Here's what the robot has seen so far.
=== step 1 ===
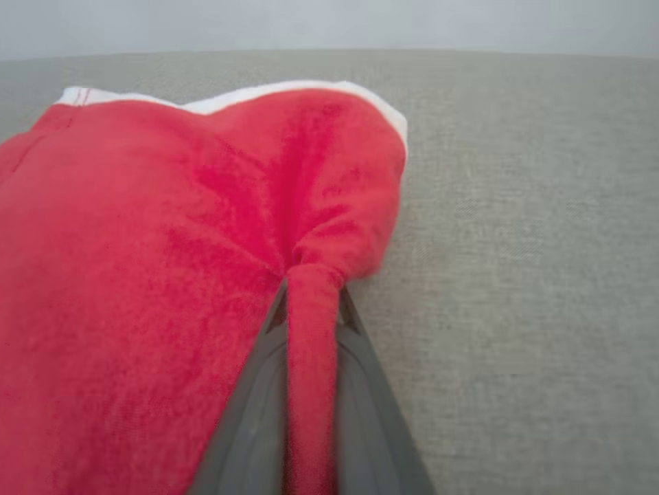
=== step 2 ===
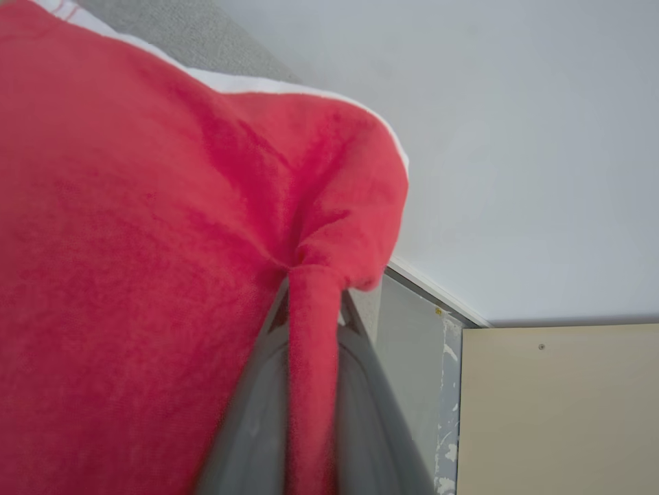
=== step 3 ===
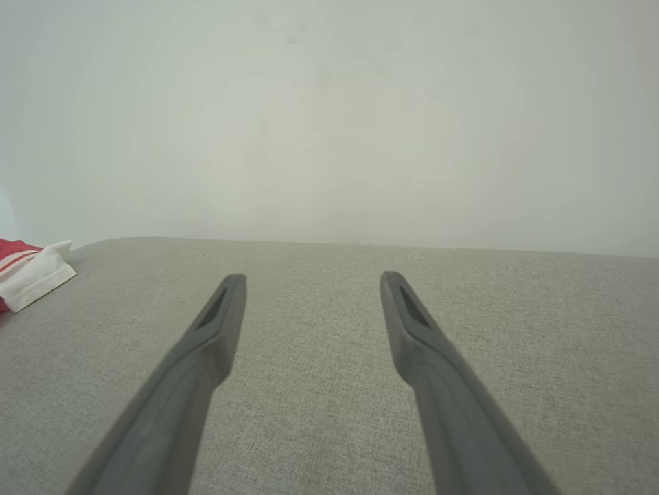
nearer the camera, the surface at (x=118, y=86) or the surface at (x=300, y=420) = the surface at (x=300, y=420)
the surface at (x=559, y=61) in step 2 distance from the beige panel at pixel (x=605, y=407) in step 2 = 0.62 m
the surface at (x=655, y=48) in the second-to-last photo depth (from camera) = 0.28 m
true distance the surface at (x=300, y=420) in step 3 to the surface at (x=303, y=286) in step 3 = 0.15 m
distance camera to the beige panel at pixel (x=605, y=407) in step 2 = 0.59 m
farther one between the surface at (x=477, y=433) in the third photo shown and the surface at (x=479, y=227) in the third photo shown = the surface at (x=479, y=227) in the third photo shown
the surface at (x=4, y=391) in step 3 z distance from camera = 0.25 m
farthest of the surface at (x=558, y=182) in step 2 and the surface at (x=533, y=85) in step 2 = the surface at (x=558, y=182) in step 2
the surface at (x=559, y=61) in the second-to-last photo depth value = 0.31 m
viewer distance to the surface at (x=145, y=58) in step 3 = 0.59 m
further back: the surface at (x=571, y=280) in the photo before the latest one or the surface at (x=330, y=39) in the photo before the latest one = the surface at (x=571, y=280) in the photo before the latest one
